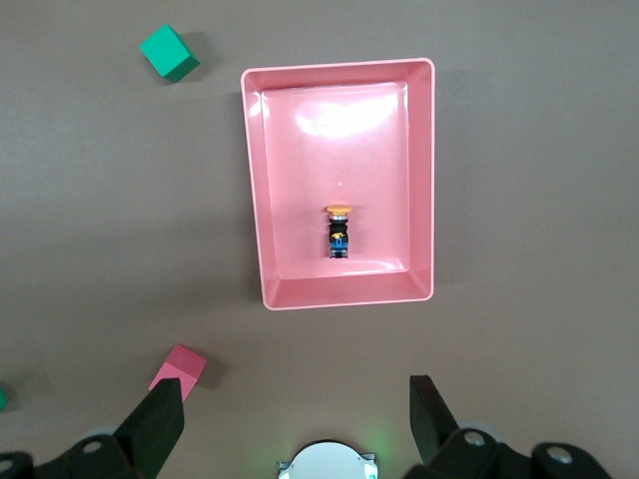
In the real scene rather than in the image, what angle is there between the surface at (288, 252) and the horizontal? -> 0°
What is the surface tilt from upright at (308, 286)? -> 4°
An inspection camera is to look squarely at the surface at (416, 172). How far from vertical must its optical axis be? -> 85°
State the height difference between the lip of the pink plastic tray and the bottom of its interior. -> 0.093 m
